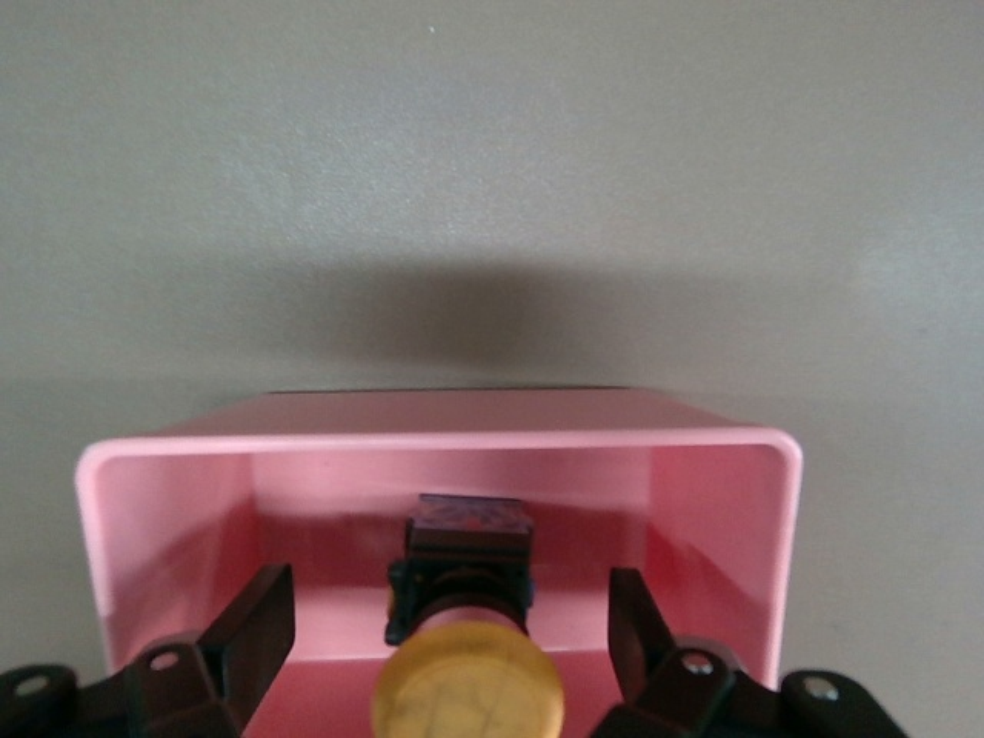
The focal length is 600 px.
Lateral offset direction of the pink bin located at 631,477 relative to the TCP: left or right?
right

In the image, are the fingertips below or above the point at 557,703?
above

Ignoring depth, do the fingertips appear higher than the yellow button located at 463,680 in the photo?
yes

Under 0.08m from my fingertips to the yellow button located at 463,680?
yes

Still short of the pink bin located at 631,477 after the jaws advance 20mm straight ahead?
yes

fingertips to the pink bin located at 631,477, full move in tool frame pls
right 0.056m, up 0.021m, forward 0.035m

